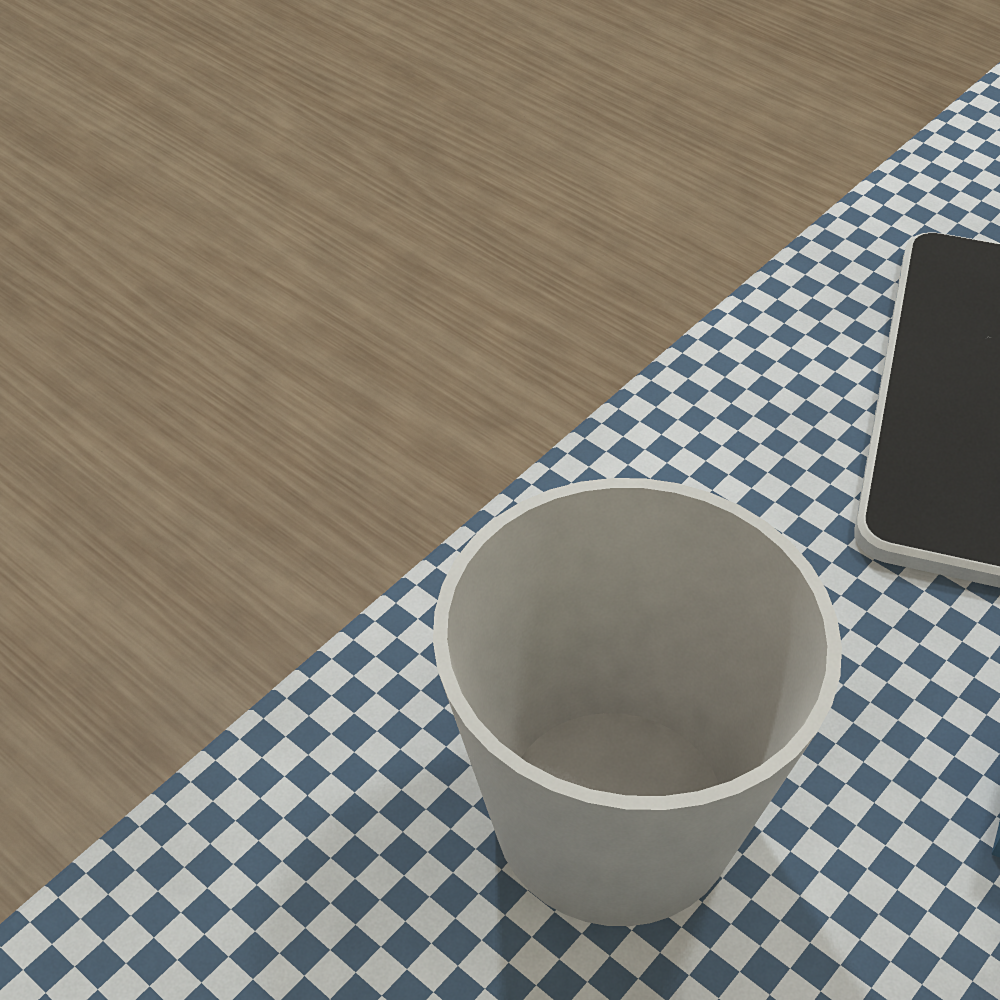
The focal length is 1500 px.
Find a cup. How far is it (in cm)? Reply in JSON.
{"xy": [632, 686], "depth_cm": 38.2}
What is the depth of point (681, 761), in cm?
38.0
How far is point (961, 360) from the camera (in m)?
0.470
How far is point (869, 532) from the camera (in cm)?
42.4
